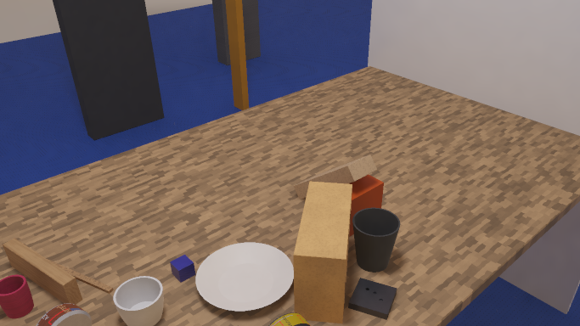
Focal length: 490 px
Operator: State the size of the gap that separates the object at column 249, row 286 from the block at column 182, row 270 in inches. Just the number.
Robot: 0.4
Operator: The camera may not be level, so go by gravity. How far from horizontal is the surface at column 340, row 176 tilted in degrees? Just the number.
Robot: 90
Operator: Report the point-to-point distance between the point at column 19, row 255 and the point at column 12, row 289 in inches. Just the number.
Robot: 2.8
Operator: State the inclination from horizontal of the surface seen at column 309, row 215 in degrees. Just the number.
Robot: 0
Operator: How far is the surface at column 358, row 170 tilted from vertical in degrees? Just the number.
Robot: 38
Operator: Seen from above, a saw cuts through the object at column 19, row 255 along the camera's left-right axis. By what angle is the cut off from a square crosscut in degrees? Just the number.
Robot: 54
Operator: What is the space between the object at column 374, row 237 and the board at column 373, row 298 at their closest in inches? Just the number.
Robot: 1.3
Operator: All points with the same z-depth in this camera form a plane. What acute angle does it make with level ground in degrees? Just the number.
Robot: 59
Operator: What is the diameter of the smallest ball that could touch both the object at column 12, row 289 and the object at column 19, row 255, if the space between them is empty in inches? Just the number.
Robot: 1.1
